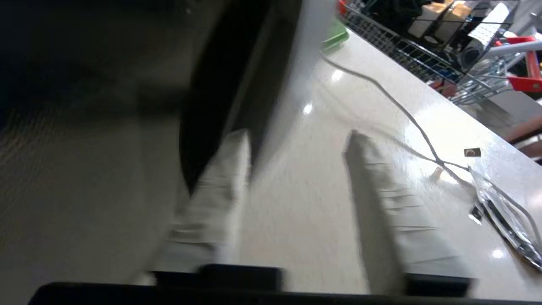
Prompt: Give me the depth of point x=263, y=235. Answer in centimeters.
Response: 31.1 cm

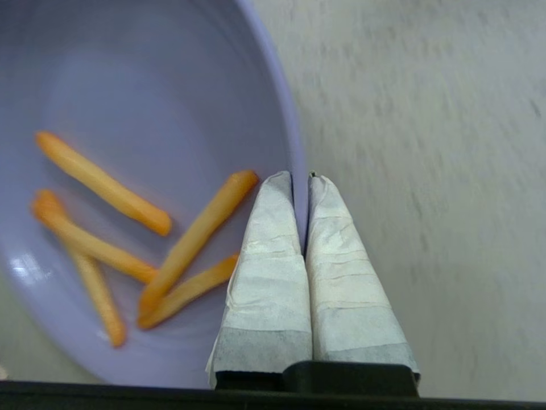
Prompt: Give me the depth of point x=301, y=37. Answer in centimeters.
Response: 14.3 cm

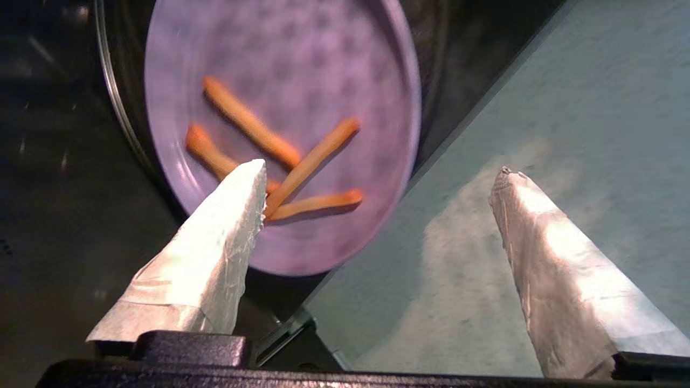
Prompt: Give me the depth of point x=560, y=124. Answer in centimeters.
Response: 20.4 cm

